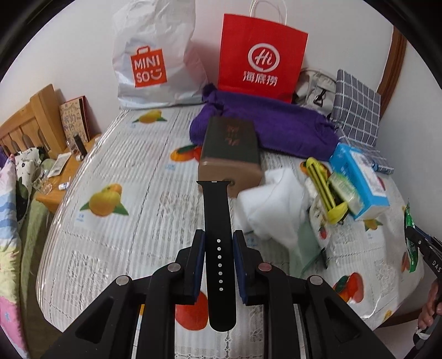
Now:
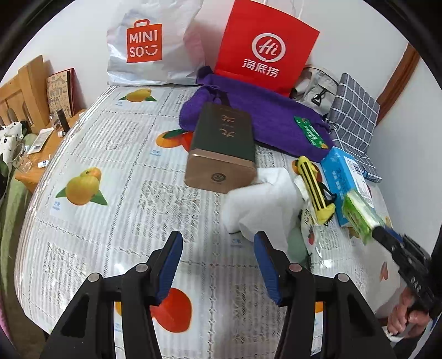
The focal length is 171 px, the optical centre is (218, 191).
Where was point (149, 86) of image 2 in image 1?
[159, 108]
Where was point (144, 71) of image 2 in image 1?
[152, 95]
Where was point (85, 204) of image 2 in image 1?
[108, 215]
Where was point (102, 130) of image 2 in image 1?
[119, 151]
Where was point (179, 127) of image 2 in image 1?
[190, 142]
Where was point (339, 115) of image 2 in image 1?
[342, 112]
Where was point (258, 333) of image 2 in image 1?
hidden
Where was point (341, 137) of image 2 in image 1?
[347, 133]
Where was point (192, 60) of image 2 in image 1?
[195, 79]
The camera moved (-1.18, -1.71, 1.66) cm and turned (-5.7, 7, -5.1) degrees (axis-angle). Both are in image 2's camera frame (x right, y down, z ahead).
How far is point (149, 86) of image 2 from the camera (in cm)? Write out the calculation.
In image 1: (159, 108)
Lens distortion: too large to triangulate
Depth ≈ 33.4 cm
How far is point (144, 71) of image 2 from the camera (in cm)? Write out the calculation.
In image 1: (152, 95)
Lens distortion: too large to triangulate
Depth ≈ 28.9 cm
